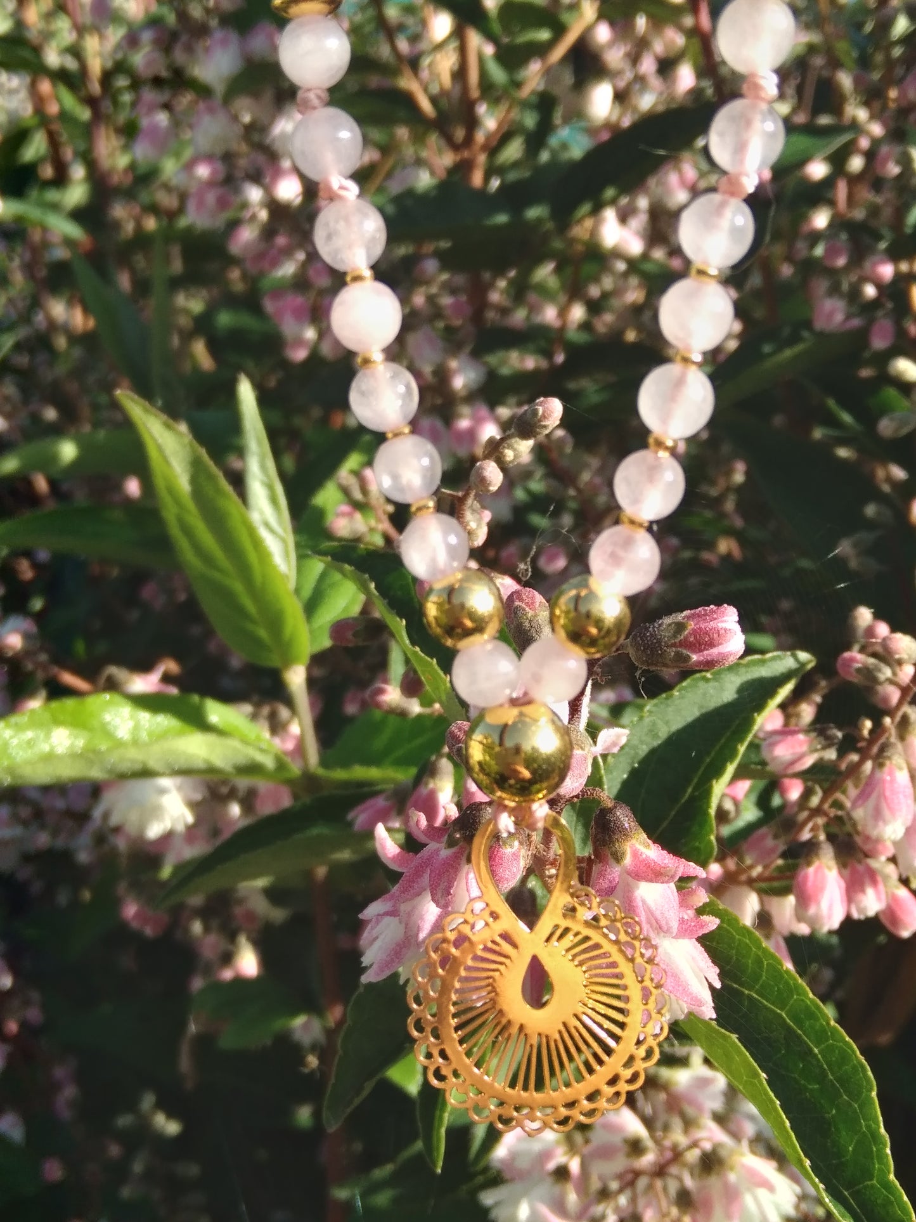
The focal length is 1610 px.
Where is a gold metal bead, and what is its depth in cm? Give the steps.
Position in the image: (518, 752)
Edge pixels: (464, 748), (572, 756)
Apparent size = sqrt((572 - 464)**2 + (756 - 748)**2) = 108 px
Real size ~ 1.0 cm
Distance from the camera = focal length * real size / apparent size = 1610 * 1.0 / 108 = 14.9 cm
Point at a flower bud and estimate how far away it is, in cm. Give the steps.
Position in the image: (688, 640)
Edge pixels: (627, 650), (741, 632)
Apparent size = sqrt((741 - 627)**2 + (650 - 632)**2) = 115 px
Real size ~ 1.2 cm
Distance from the camera = focal length * real size / apparent size = 1610 * 1.2 / 115 = 16.8 cm
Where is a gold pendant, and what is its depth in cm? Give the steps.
Position in the image: (523, 1034)
Edge pixels: (528, 1132), (552, 814)
Apparent size = sqrt((552 - 528)**2 + (1132 - 814)**2) = 319 px
Real size ~ 3.3 cm
Distance from the camera = focal length * real size / apparent size = 1610 * 3.3 / 319 = 16.7 cm
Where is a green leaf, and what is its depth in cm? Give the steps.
Position in the image: (220, 546)
Edge pixels: (134, 395), (286, 666)
Apparent size = sqrt((286 - 134)**2 + (666 - 395)**2) = 311 px
Real size ~ 4.3 cm
Distance from the camera = focal length * real size / apparent size = 1610 * 4.3 / 311 = 22.3 cm
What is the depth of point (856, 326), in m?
0.289
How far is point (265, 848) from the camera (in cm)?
20.6
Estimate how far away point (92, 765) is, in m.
0.206
